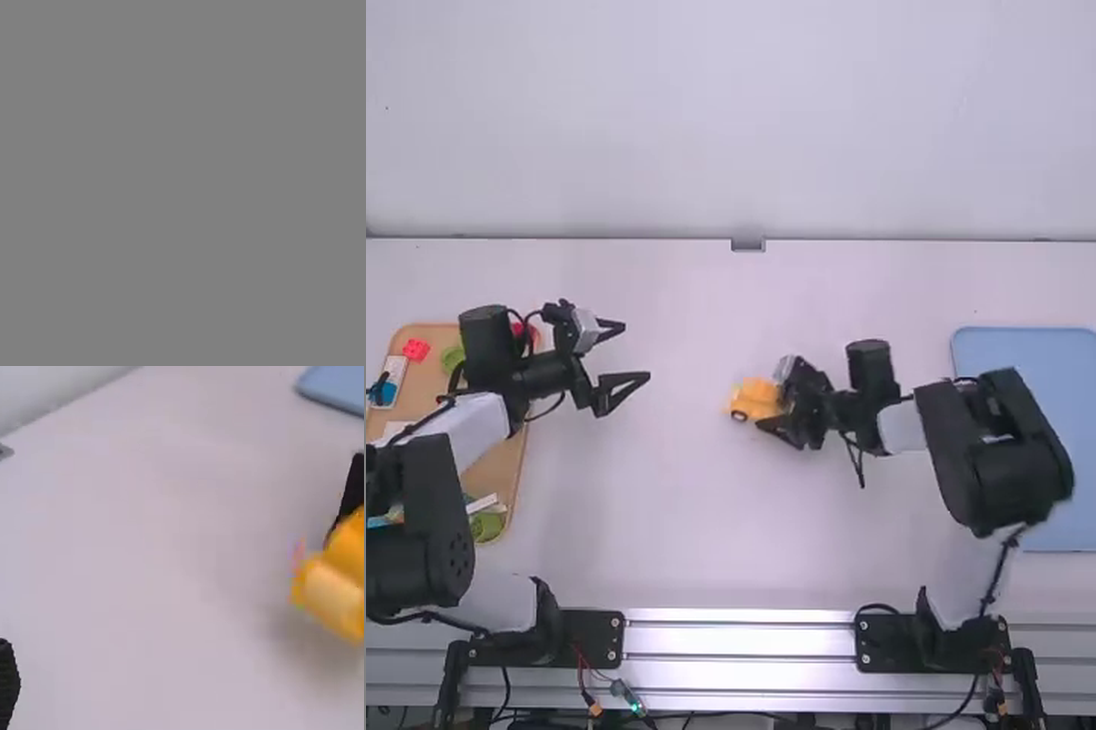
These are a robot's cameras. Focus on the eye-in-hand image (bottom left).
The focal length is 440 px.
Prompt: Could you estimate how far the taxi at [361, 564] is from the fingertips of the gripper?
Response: Roughly 17.8cm

